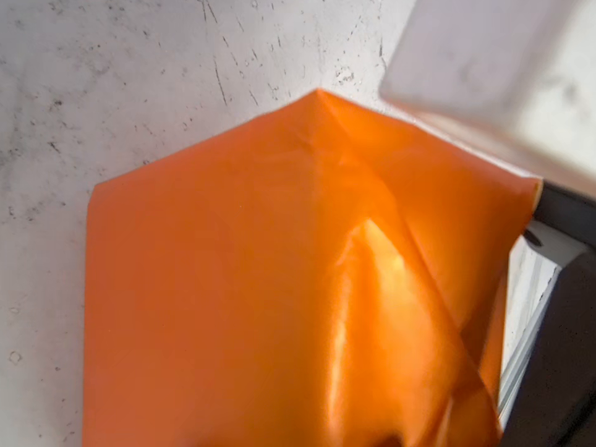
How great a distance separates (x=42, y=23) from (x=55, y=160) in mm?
51

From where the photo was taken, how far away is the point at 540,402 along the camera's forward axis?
93 mm

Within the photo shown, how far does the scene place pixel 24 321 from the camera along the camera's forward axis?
16.1 centimetres

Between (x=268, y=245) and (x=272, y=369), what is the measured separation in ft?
0.075

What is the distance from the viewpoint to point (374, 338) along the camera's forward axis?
8.0cm

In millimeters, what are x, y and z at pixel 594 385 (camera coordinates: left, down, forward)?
(-60, 31, 86)

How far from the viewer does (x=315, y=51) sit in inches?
9.57

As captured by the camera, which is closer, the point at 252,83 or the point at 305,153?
the point at 305,153

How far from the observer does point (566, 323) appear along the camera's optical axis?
95mm

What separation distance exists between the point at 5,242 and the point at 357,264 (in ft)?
0.488

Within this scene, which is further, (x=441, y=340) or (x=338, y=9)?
(x=338, y=9)

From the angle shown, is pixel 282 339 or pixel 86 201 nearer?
pixel 282 339

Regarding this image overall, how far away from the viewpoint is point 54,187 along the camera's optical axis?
0.167 m

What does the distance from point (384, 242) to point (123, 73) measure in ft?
0.504

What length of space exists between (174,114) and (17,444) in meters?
0.147

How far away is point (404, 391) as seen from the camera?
86 millimetres

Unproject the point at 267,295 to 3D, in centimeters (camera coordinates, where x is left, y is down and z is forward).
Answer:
(0.6, 1.4, 8.2)

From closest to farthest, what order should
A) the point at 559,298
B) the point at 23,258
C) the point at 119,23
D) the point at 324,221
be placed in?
the point at 324,221 → the point at 559,298 → the point at 23,258 → the point at 119,23

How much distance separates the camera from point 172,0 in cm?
19.5

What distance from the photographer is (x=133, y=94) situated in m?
0.185

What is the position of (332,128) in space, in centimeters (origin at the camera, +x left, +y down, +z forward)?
(-0.6, -1.7, 8.3)

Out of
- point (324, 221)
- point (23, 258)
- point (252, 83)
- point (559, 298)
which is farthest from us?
point (252, 83)

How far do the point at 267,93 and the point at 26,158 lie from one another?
0.118 meters
